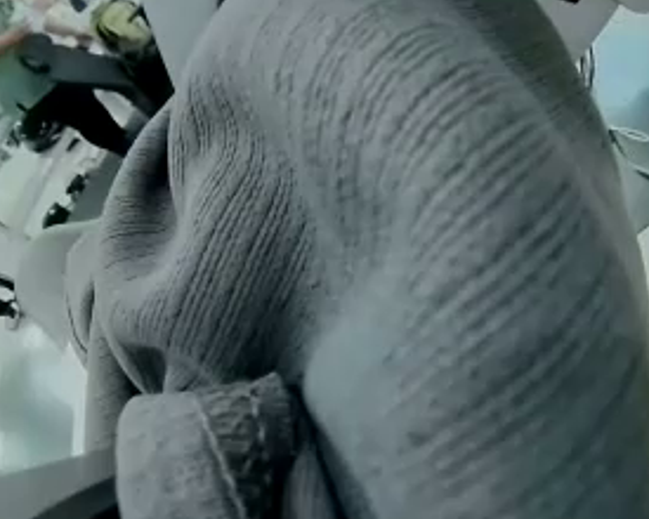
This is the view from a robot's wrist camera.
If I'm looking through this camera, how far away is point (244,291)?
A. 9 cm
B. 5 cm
A
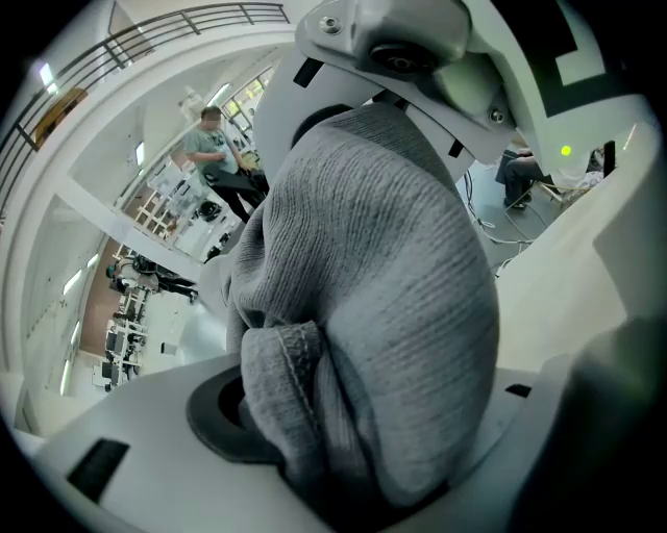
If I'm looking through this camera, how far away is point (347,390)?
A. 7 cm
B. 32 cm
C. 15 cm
A
